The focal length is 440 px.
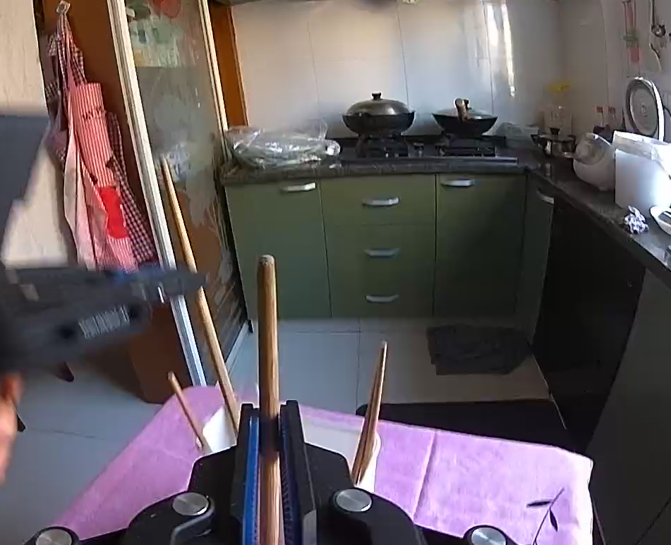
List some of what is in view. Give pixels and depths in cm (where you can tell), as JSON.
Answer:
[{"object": "cloth", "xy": [470, 477], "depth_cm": 45.0}, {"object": "sliding glass door", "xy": [167, 132]}, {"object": "holder", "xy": [329, 431], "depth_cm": 33.7}]

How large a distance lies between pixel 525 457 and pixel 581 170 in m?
1.21

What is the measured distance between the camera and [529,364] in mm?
1724

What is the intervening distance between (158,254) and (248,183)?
60.4 cm

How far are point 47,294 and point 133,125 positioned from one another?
112.2cm

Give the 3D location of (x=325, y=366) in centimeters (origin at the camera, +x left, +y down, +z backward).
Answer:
(3.8, 39.9, -183.3)

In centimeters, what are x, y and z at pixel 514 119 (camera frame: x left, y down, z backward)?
(-95.3, -80.3, -204.8)

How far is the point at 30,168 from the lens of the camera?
0.13m

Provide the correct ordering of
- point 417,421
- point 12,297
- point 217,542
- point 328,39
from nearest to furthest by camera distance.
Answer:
point 217,542 → point 12,297 → point 417,421 → point 328,39

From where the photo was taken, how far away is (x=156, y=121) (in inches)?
49.02

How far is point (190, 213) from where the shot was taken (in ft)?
4.86

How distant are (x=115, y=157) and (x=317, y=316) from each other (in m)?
1.18

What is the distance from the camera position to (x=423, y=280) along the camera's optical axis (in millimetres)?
1894

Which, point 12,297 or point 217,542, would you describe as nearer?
point 217,542

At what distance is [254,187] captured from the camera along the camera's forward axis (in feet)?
5.74

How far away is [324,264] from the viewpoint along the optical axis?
74.49 inches

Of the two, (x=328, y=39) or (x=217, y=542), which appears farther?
(x=328, y=39)

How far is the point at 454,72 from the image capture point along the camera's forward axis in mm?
1980
